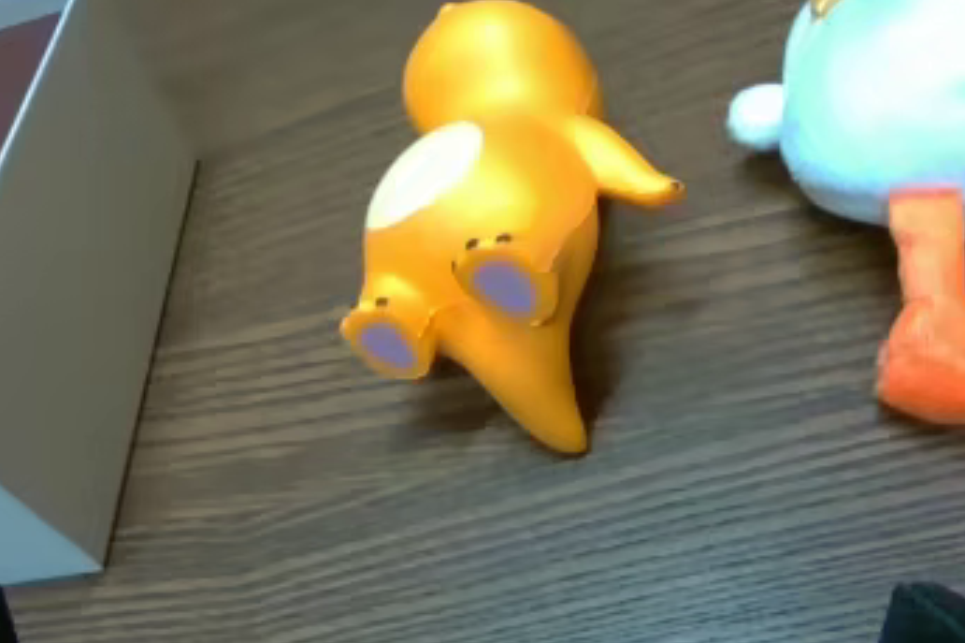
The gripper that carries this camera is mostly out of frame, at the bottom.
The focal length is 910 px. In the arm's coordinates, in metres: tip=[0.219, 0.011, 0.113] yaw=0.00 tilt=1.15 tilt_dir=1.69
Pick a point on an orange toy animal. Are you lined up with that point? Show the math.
Orange toy animal: at (481, 217)
Spot straight below the gripper: below the image
Error right in the image ≈ -0.004 m
Error up in the image ≈ 0.123 m
Image right, in the arm's axes = (cos(yaw), sin(yaw)) = (cos(0.00), sin(0.00)) = (1.000, 0.000)
Image up, in the arm's axes = (-sin(yaw), cos(yaw)) = (0.000, 1.000)
Move = error right * image right + error up * image up = -0.004 * (1.000, 0.000) + 0.123 * (0.000, 1.000) = (-0.004, 0.123) m
Target = tip + move = (0.219, 0.011) + (-0.004, 0.123) = (0.215, 0.134) m
Length of the move = sqrt((-0.004)^2 + 0.123^2) = 0.123 m
Lined up (within 0.02 m)? 0.123 >= 0.02, so no
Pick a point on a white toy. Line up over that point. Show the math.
White toy: at (935, 119)
Spot straight below the gripper: below the image
Error right in the image ≈ 0.107 m
Error up in the image ≈ 0.143 m
Image right, in the arm's axes = (cos(yaw), sin(yaw)) = (cos(0.00), sin(0.00)) = (1.000, 0.000)
Image up, in the arm's axes = (-sin(yaw), cos(yaw)) = (0.000, 1.000)
Move = error right * image right + error up * image up = 0.107 * (1.000, 0.000) + 0.143 * (0.000, 1.000) = (0.107, 0.143) m
Target = tip + move = (0.219, 0.011) + (0.107, 0.143) = (0.326, 0.154) m
Length of the move = sqrt(0.107^2 + 0.143^2) = 0.179 m
Already lined up (within 0.02 m)? 0.179 >= 0.02, so no
